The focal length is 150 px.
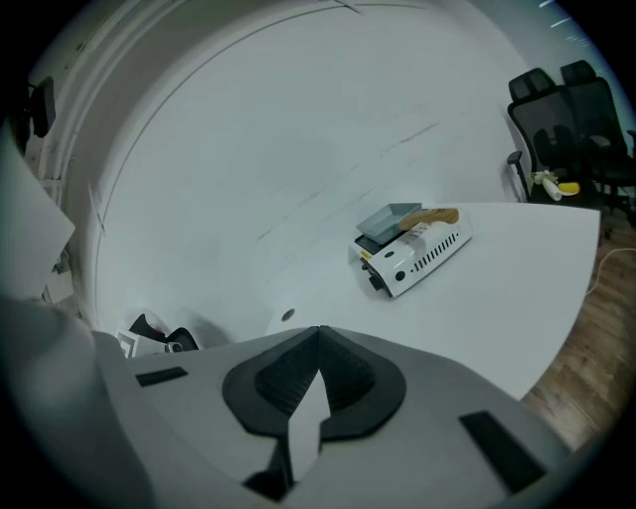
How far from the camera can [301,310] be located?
545 mm

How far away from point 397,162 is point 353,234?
36.9cm

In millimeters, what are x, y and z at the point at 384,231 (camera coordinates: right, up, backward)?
(168, 58, -366)

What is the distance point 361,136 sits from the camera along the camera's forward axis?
0.515 metres

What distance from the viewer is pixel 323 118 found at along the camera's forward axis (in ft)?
1.630

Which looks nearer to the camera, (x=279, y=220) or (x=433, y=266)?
(x=433, y=266)

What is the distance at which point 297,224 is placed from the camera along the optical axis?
1.963 ft

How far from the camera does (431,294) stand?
0.250 meters

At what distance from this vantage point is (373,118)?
0.494 m

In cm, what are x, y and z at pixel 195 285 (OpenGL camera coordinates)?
(-65.9, -17.2, -66.1)

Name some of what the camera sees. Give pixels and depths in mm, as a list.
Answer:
- stove (418, 254): 276 mm

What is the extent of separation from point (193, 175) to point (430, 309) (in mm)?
978

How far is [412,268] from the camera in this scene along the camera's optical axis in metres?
0.279

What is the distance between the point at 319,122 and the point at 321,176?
0.238m

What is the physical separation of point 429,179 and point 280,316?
91.2 centimetres

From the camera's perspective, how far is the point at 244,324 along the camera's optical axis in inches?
27.96

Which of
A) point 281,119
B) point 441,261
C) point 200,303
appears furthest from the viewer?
point 200,303

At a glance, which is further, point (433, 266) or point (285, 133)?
point (285, 133)
